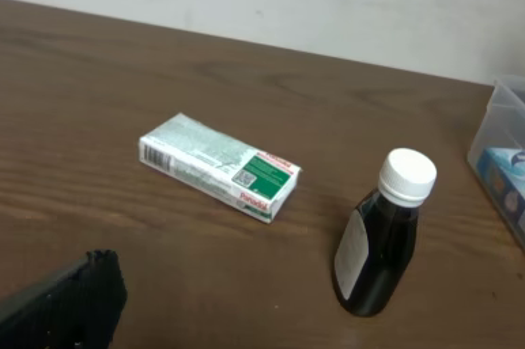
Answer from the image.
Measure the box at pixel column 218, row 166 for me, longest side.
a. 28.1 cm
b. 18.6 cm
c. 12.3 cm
c

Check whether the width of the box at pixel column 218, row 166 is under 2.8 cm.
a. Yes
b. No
b

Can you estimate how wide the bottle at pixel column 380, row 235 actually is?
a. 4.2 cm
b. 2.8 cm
a

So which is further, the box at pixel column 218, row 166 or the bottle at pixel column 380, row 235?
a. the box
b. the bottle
a

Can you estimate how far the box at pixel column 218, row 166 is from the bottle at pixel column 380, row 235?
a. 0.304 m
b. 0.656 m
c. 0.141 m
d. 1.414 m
c

